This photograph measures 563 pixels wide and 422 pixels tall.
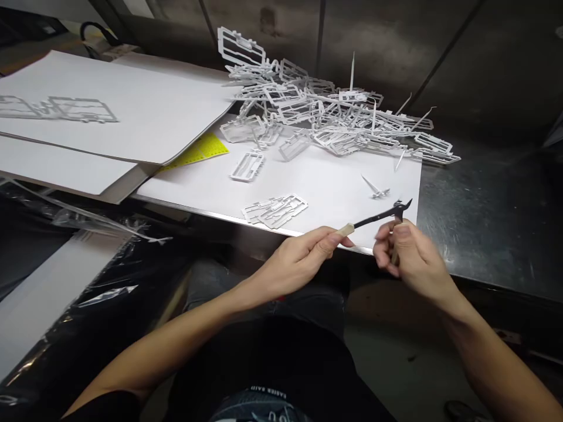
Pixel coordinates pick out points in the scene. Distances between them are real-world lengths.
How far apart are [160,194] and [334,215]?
0.31 metres

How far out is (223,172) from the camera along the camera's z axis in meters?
0.38

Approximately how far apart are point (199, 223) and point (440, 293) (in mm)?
1205

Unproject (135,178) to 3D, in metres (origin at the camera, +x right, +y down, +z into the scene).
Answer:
(-0.248, -0.076, 0.368)

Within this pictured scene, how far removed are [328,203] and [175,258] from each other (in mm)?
426

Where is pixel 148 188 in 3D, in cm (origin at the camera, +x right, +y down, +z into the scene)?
(-23.2, -5.2, 37.4)

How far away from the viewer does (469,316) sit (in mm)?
166

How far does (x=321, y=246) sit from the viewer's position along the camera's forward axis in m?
0.21

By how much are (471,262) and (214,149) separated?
21.54 inches

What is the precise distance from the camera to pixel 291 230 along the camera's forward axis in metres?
0.31

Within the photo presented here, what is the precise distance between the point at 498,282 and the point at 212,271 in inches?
24.62

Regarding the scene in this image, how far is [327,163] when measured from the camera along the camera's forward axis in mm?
376

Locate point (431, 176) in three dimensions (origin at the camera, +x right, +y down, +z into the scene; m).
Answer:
(0.319, -0.099, 0.351)

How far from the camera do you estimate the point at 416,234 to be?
19.1 centimetres

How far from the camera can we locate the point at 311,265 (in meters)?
0.19

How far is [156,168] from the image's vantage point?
0.39 meters

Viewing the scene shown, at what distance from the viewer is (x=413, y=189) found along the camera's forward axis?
1.092 feet

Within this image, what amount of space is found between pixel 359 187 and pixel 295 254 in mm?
230
